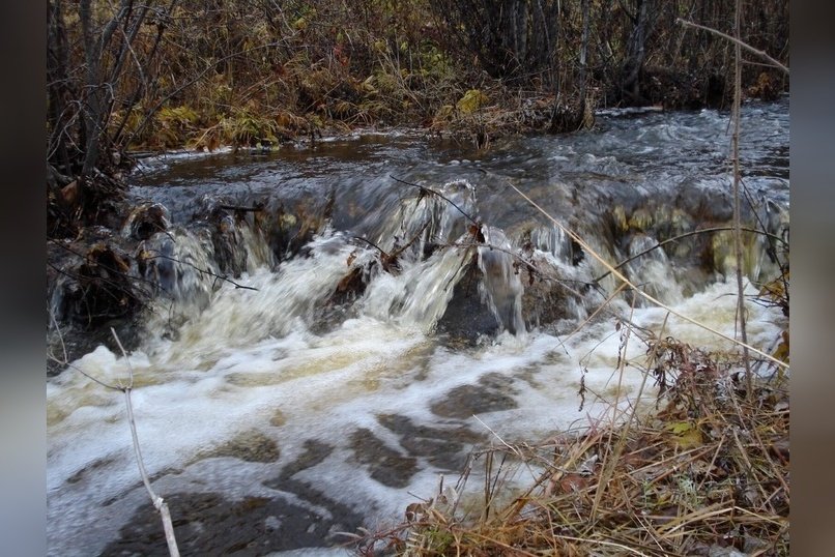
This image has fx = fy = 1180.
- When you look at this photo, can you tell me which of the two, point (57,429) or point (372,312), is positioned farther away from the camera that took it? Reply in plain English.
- Point (372,312), by depth.
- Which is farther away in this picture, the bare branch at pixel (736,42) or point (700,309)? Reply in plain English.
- It's point (700,309).
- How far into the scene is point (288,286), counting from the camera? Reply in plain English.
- Point (288,286) sits about 3.5m away.
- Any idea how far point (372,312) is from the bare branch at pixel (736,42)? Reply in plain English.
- About 1.3m, straight-line.
